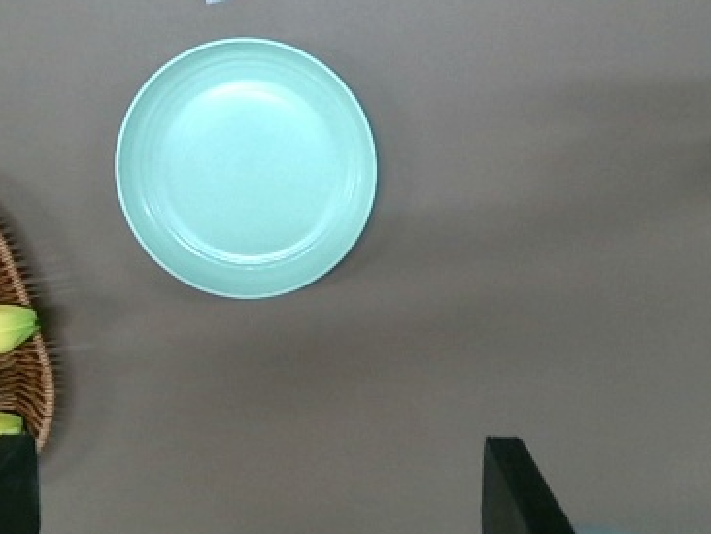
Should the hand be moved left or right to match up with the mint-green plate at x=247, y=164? Left
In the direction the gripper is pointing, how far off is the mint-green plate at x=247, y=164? 424 millimeters
